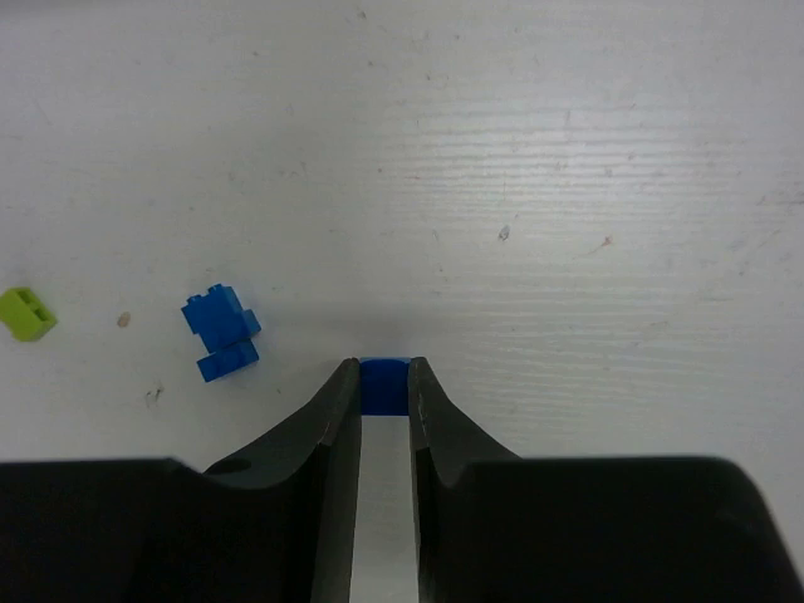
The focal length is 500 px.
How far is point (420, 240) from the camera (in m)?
0.160
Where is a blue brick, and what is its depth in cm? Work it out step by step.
Pixel: (241, 354)
Opposite edges: (201, 372), (253, 348)
Size in pixels = sqrt((253 - 201)**2 + (372 - 348)**2) = 57 px
Actual size ~ 1.8 cm
Distance from the camera = focal length * actual size / size in pixels = 500 * 1.8 / 57 = 15.8 cm
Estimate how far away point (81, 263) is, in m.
0.166
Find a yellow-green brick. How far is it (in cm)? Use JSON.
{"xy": [23, 313], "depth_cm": 16.1}
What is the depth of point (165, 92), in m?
0.160
